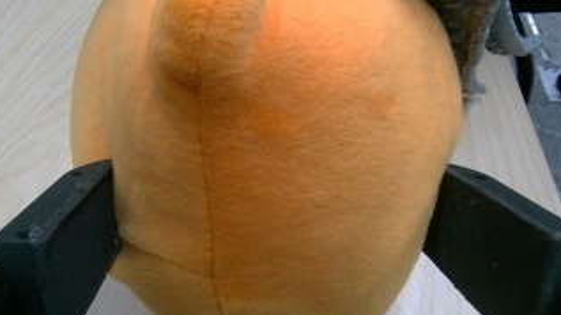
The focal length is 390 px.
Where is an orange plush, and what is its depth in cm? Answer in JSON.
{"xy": [266, 91], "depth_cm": 5.9}
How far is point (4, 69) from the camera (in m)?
0.25
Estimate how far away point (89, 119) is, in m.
0.09
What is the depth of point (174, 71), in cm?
6.0
